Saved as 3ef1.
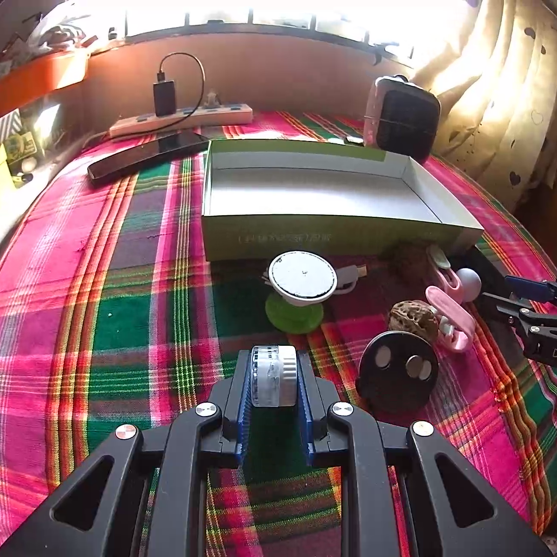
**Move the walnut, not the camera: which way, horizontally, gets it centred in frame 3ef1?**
left

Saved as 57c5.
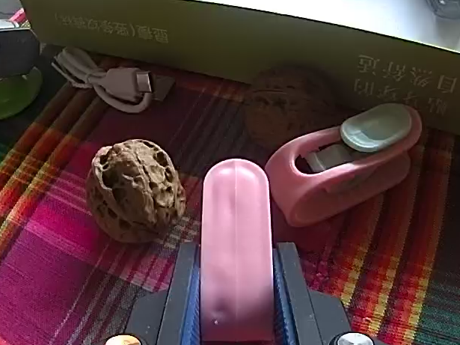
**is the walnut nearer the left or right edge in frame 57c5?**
left

